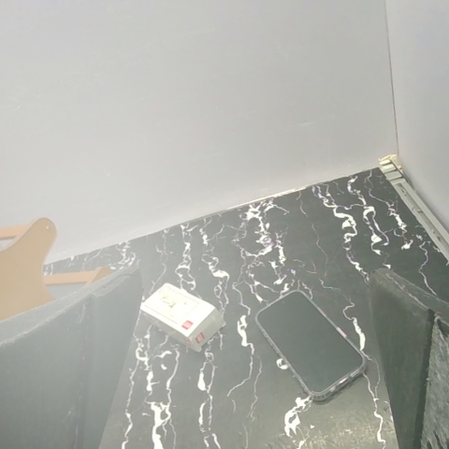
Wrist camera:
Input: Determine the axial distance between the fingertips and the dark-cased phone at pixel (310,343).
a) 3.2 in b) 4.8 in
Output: b
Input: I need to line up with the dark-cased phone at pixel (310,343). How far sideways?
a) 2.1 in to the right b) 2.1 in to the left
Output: a
